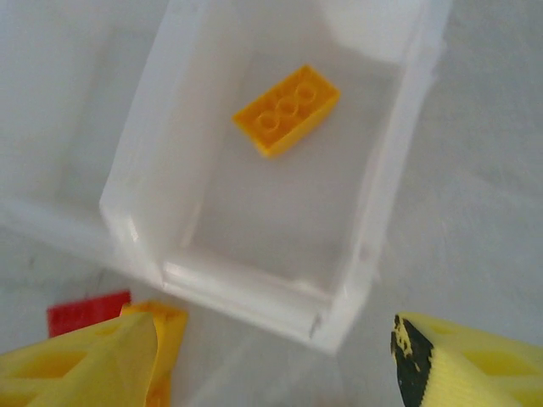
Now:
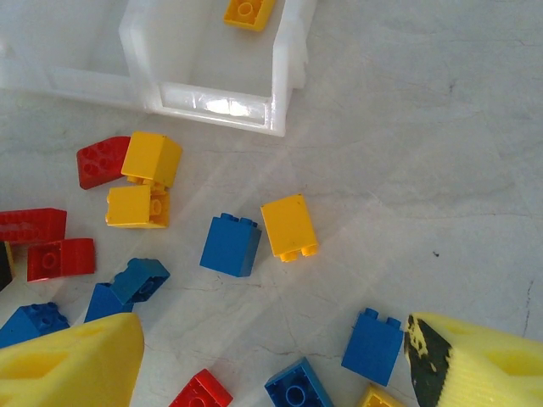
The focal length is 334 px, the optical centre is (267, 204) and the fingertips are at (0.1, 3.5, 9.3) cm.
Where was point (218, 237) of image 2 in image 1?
out of view
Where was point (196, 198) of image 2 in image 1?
[206, 387]
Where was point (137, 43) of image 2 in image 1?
[127, 227]
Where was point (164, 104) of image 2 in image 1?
[164, 280]
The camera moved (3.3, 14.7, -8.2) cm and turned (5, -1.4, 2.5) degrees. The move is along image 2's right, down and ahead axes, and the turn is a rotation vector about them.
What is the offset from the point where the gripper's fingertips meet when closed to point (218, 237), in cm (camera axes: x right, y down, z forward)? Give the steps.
Match in image 1: out of view, so can't triangulate
Depth by eye ≈ 24.7 cm
Right of the camera = (x - centre x) × depth / focal length = (218 - 267) × 24.7 / 334 = -3.6 cm
Down from the camera = (y - centre y) × depth / focal length = (237 - 204) × 24.7 / 334 = 2.4 cm
From the fingertips = (right, down, depth) - fingertips = (-3.6, 2.4, 24.7) - (0.1, 3.5, 9.3) = (-3.7, -1.1, 15.4) cm
Between the fingers? no
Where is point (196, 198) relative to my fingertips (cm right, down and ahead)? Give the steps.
Match in image 1: (206, 387)
Lens distortion: small
Without the rotation = (206, 387) rotated by (-5, 1.4, -2.5) degrees = (220, 429)
Parallax in y = 429 - 198 = 231 px
Pixels from centre = 429 - 204 = 225 px
Depth = (focal length × move down - pixels from centre × move ahead) / parallax = (334 × 14.7 - 225 × (-8.2)) / 231 = (4909.8 - (-1845)) / 231 = 6754.8 / 231 = 29.2 cm
Right of the camera = (x - centre x) × depth / focal length = (196 - 267) × 29.2 / 334 = -6.2 cm
Down from the camera = (y - centre y) × depth / focal length = (198 - 204) × 29.2 / 334 = -0.5 cm
From the fingertips = (right, down, depth) - fingertips = (-6.2, -0.5, 29.2) - (0.1, 3.5, 9.3) = (-6.3, -4.0, 19.9) cm
Between the fingers? no
